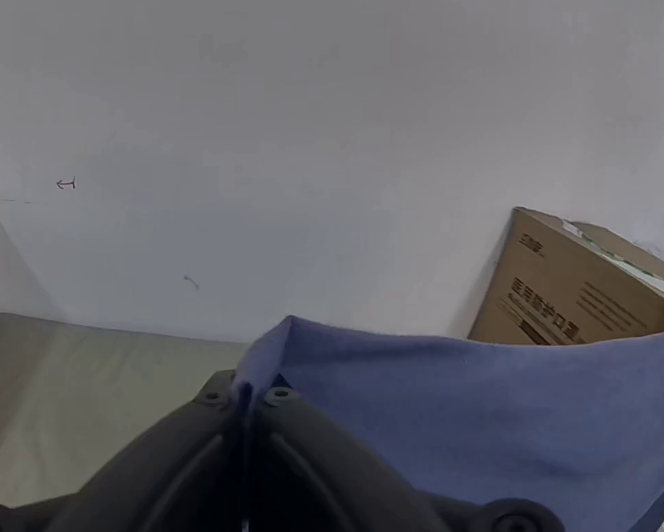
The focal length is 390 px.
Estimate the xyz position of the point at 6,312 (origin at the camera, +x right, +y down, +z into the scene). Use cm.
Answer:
(-89.1, 16.6, 83.4)

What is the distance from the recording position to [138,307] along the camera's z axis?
94.6 cm

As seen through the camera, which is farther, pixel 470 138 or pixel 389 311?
pixel 389 311

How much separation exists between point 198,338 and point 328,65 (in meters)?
0.784

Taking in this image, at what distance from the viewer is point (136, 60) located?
68.6 cm

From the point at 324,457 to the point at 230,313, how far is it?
99.4 cm

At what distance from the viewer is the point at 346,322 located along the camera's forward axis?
1.145 meters

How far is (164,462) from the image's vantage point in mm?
67

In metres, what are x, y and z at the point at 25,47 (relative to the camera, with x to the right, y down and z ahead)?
(-0.664, -0.481, 0.584)

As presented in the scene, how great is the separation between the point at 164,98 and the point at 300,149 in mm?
335

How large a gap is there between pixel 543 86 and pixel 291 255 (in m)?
0.890

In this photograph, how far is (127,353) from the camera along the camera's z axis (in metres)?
0.877

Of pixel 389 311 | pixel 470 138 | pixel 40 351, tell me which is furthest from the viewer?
pixel 389 311

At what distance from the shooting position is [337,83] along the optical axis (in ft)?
2.745

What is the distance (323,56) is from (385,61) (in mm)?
154

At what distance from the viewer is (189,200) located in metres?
0.861

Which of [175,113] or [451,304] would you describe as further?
[451,304]

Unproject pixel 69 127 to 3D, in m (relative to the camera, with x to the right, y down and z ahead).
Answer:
(-0.582, -0.306, 0.700)

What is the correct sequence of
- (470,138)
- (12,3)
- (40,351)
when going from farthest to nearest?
(470,138) > (40,351) > (12,3)

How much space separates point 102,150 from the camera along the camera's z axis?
74.9 cm

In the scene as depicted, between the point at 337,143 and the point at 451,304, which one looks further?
the point at 451,304

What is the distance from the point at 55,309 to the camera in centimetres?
88.1

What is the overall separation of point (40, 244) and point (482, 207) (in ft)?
3.990
